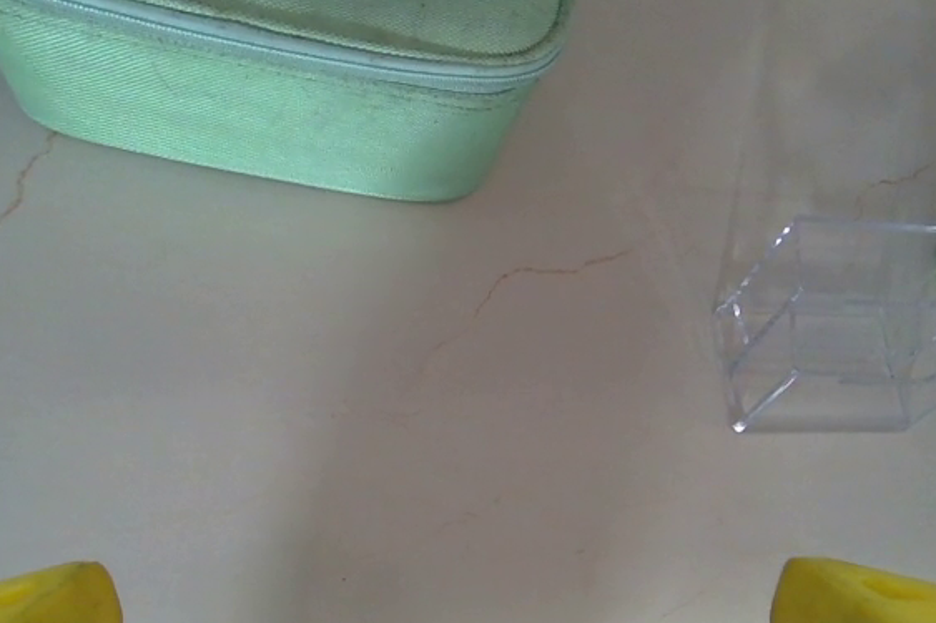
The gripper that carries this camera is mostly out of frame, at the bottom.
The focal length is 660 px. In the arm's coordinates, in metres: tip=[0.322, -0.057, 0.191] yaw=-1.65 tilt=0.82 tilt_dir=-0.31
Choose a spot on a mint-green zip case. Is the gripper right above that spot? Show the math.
Mint-green zip case: at (371, 73)
Spot straight below the gripper: (338, 589)
Error right in the image ≈ -0.003 m
Error up in the image ≈ 0.171 m
Image right, in the arm's axes = (cos(yaw), sin(yaw)) = (cos(-1.65), sin(-1.65)) = (-0.079, -0.997)
Image up, in the arm's axes = (-sin(yaw), cos(yaw)) = (0.997, -0.079)
Move = error right × image right + error up × image up = -0.003 × (-0.079, -0.997) + 0.171 × (0.997, -0.079) = (0.171, -0.011) m
Target = tip + move = (0.322, -0.057) + (0.171, -0.011) = (0.493, -0.068) m
Distance to move = √(0.171² + (-0.011)²) = 0.171 m
Lined up (within 0.02 m)? 0.171 ≥ 0.02, so no
